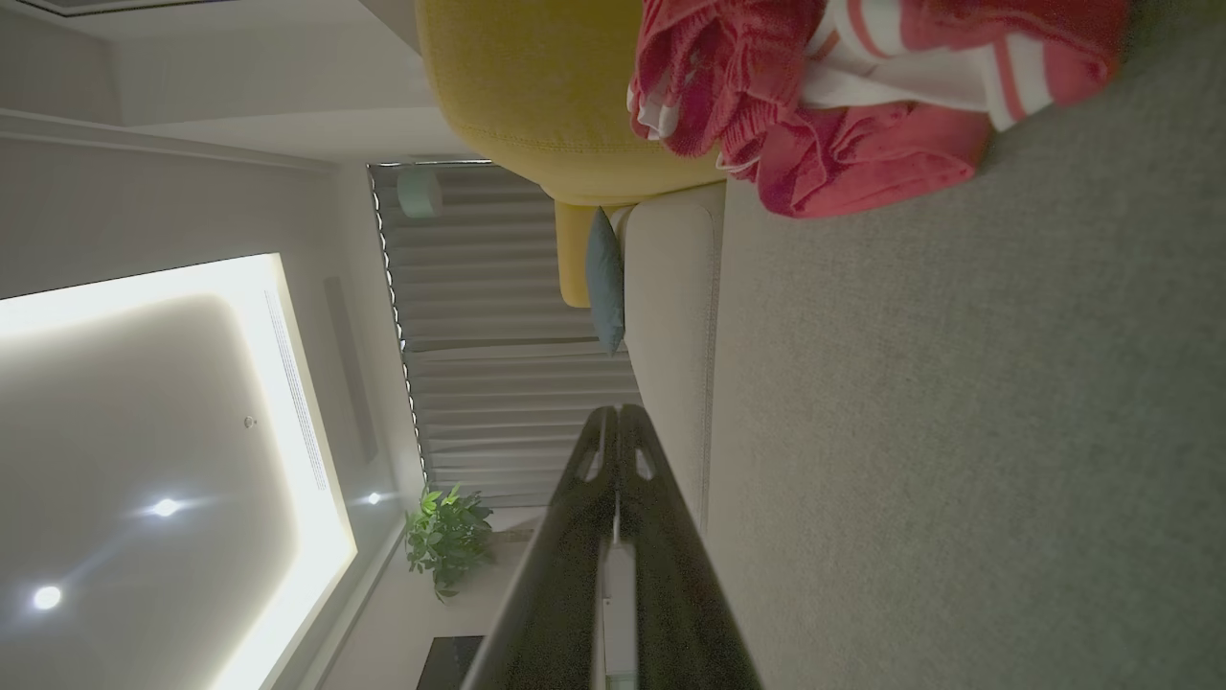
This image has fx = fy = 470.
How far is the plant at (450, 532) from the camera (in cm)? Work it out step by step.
Actual size ≈ 67.0 cm
Edges: (411, 566), (481, 506)
Size in pixels = √((481 - 411)² + (566 - 506)²) = 92 px
Distance = focal length × actual size / size in pixels = 470 × 67.0 / 92 = 342.3 cm
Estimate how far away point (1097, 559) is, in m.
0.110
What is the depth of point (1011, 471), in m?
0.131
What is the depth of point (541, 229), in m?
3.725
